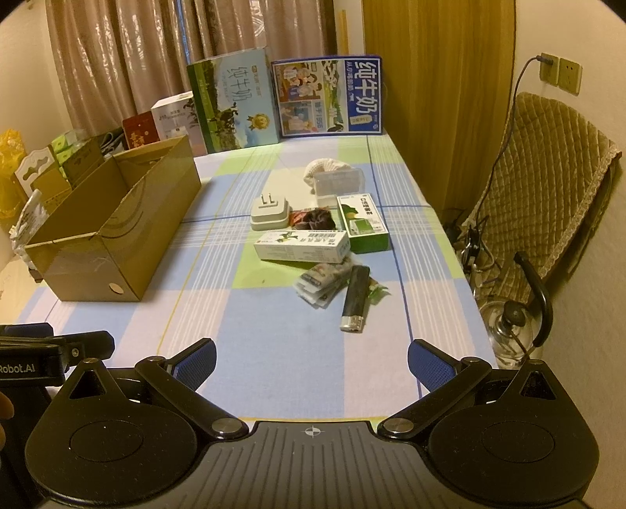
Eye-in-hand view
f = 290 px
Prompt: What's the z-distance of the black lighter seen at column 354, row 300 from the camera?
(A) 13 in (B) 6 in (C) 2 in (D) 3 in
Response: A

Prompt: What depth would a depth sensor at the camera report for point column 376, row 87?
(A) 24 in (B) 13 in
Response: A

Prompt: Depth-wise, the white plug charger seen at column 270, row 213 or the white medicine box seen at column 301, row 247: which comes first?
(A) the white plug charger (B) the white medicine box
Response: B

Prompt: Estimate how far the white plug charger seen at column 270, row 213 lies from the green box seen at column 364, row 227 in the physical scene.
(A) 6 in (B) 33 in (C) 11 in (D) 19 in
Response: A

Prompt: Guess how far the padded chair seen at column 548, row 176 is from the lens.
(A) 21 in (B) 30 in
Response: A

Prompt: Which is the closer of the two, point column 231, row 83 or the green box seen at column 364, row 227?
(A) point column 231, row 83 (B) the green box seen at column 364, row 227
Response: B

